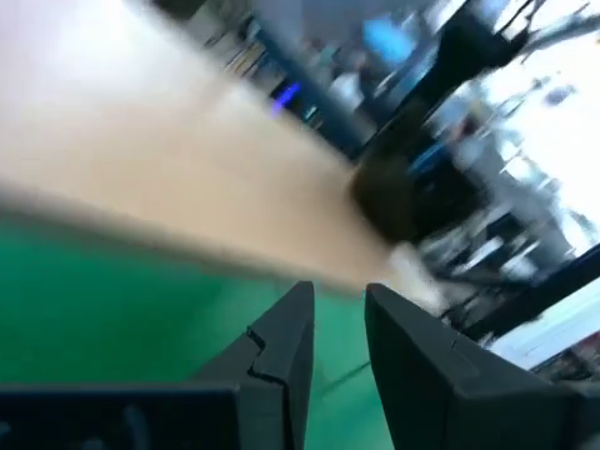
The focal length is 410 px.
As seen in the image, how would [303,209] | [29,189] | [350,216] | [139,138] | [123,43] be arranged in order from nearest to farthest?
[29,189]
[139,138]
[123,43]
[303,209]
[350,216]

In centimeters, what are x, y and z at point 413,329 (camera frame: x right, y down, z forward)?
(2.1, 2.0, 7.6)

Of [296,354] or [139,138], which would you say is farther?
[139,138]

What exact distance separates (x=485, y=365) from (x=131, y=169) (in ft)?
0.35

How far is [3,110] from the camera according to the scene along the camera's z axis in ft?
0.32

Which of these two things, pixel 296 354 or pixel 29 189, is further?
pixel 29 189

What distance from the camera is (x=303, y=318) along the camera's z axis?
8.1cm

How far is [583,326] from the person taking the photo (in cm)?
284.1

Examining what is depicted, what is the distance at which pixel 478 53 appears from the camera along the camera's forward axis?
19.22 inches

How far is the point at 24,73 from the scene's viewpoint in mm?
111

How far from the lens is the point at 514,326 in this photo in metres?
0.70

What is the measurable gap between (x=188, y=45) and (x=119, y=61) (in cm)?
10.8

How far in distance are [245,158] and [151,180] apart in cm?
8.1

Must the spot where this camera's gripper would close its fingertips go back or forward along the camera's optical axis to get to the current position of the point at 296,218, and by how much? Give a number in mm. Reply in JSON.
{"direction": "forward", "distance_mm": 96}

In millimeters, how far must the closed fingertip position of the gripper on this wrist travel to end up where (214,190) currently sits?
72

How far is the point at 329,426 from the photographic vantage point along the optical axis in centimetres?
35.0

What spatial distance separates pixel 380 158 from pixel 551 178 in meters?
3.23

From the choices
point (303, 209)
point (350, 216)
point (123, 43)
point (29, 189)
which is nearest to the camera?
point (29, 189)

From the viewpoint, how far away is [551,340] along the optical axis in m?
2.93

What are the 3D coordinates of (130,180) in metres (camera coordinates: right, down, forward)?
(-0.049, -0.013, 0.118)

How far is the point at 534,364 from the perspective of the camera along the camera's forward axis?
2.98m

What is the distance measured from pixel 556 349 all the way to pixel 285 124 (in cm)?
336.6

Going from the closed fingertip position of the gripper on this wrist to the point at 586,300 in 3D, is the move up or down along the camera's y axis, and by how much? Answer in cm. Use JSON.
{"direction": "down", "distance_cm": 51.7}

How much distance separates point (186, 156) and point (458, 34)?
460mm

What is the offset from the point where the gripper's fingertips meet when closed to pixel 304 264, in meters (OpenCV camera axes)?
(-0.010, -0.003, 0.066)

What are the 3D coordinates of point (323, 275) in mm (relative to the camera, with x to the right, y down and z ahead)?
(10, 23, 184)

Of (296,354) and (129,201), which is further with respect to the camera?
(129,201)
